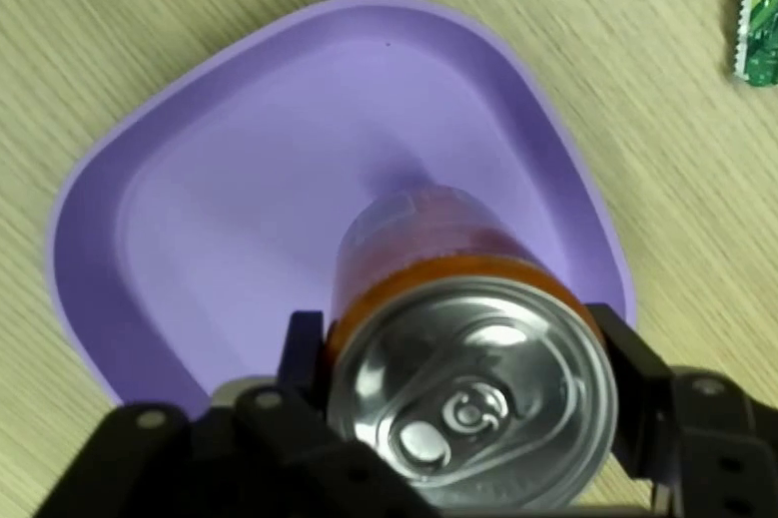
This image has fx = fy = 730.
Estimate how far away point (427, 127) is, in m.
0.26
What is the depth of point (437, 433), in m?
0.14
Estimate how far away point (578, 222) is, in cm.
25.2
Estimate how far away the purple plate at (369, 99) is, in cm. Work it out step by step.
Physical span ≈ 17.7 cm
Edges: (48, 253), (570, 142)
Span in the image = √((570 − 48)² + (253 − 142)²) = 534 px
Depth = focal length × physical span / span in the image = 730 × 17.7 / 534 = 24.2 cm
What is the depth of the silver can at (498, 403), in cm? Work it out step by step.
Physical span ≈ 5.3 cm
Edges: (377, 310), (593, 476)
Span in the image = √((593 − 377)² + (476 − 310)²) = 272 px
Depth = focal length × physical span / span in the image = 730 × 5.3 / 272 = 14.2 cm
